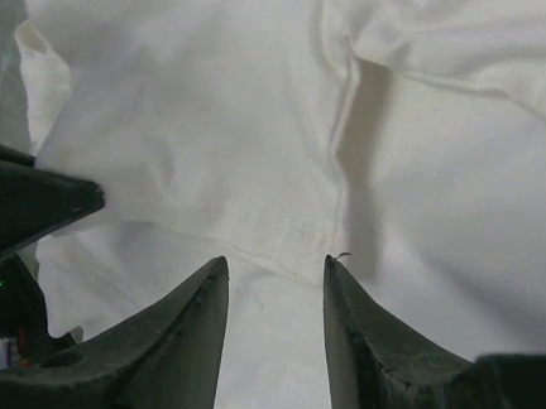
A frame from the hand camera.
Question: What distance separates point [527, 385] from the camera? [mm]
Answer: 32 millimeters

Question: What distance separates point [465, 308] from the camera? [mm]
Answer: 160 millimeters

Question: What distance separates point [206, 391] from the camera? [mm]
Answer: 116 millimeters

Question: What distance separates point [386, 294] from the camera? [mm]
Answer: 181 millimeters

